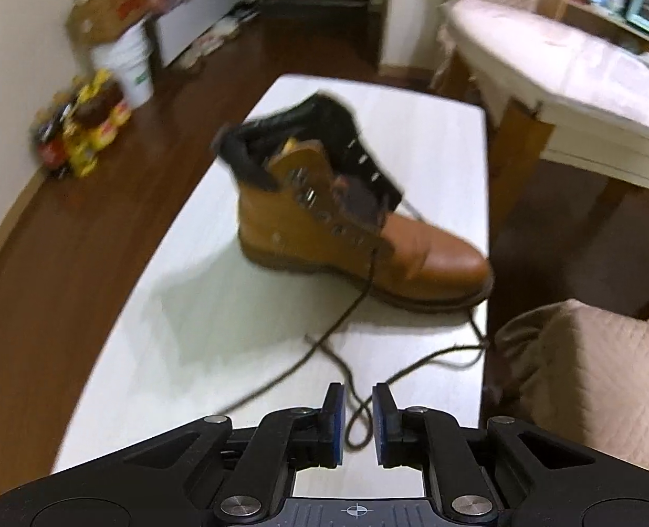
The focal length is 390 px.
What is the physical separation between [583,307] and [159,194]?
1.401 m

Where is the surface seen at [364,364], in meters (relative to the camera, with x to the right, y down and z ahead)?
(0.035, 0.090, 0.343)

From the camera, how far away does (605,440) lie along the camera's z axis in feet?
1.536

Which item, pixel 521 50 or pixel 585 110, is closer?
pixel 585 110

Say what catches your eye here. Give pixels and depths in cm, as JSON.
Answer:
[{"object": "beige quilted chair", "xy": [644, 371], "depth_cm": 53.8}, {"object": "tan leather boot", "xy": [350, 219], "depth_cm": 30.6}, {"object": "larger covered table", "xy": [592, 82], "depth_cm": 60.6}, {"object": "white table", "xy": [198, 329], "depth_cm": 36.4}, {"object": "white bucket", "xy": [129, 66], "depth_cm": 162.5}]

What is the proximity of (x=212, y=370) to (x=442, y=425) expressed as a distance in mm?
292

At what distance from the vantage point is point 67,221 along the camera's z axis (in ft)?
4.374

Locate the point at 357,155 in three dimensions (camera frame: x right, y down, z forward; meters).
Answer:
(0.028, -0.098, 0.344)

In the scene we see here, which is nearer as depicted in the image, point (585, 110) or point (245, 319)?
point (245, 319)

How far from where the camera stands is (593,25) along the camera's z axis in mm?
1256

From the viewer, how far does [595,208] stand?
1427 mm

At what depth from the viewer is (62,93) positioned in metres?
1.392

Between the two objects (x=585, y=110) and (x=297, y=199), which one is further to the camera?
(x=585, y=110)

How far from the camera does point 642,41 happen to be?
3.732ft

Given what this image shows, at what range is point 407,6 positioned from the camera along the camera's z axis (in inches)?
63.13

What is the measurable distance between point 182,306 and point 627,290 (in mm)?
1516

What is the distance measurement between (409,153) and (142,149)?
57.18 inches

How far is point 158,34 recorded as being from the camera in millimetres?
1729
